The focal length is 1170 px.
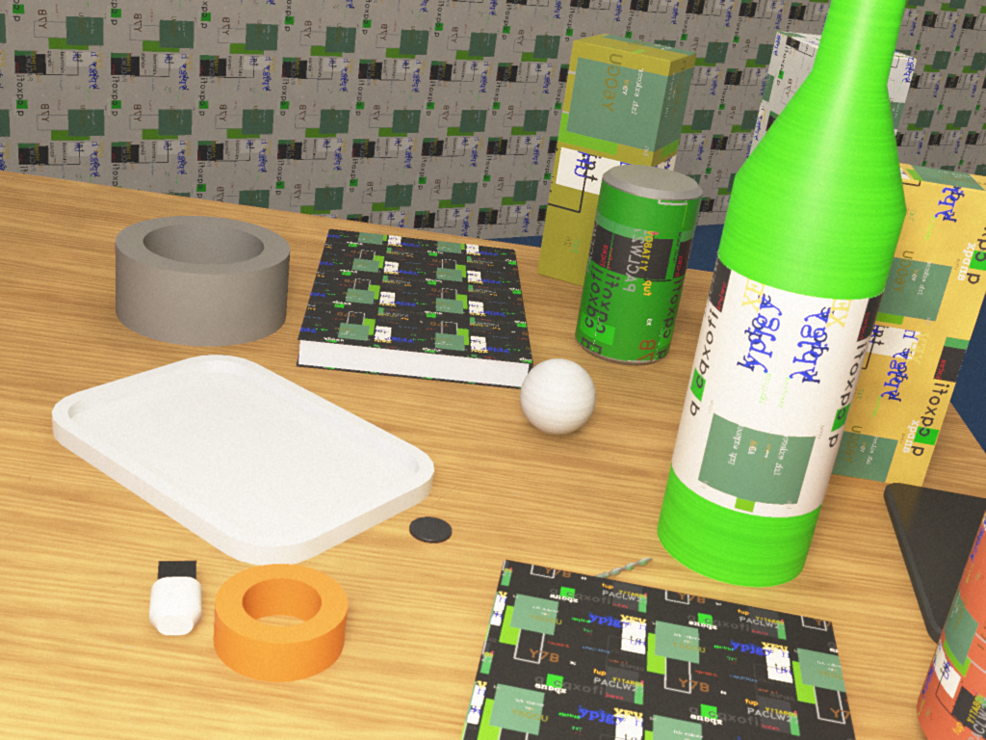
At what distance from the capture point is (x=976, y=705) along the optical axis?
447 millimetres

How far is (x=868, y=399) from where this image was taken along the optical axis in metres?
0.661

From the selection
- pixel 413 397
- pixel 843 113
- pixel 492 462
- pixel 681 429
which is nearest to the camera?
pixel 843 113

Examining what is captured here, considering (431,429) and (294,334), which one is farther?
(294,334)

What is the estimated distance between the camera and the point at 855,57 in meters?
0.483

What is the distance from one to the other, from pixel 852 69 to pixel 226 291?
39.7 centimetres

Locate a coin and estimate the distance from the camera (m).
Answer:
(430,530), 0.570 m

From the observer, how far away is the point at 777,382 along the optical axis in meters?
0.521

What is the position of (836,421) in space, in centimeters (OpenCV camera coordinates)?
(15.8, 2.4, 53.8)

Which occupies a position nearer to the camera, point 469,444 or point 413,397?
point 469,444

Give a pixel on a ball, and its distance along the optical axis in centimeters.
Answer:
(557, 396), 65.7 centimeters

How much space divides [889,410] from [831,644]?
195 mm

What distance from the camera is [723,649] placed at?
498 millimetres

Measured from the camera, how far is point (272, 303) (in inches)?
29.45

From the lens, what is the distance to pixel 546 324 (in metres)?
0.835

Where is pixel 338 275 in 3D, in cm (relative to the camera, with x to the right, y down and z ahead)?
(-10.8, -6.6, 81.7)

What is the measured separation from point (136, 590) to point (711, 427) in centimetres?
26.7

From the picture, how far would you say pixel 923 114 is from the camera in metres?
4.838

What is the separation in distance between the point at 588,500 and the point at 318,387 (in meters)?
0.183
